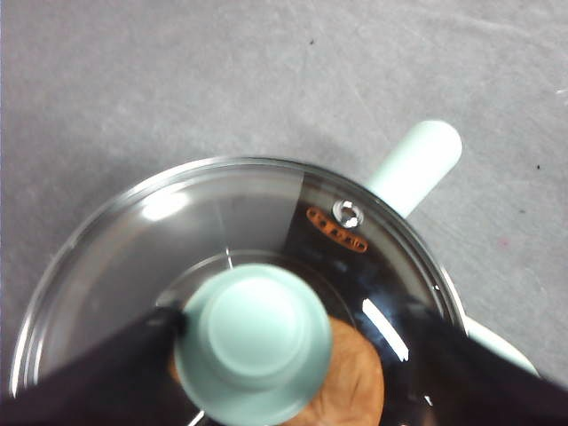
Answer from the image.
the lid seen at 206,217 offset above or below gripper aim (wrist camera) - up 0.005 m
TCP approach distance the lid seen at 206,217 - 0.067 m
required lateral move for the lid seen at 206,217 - left
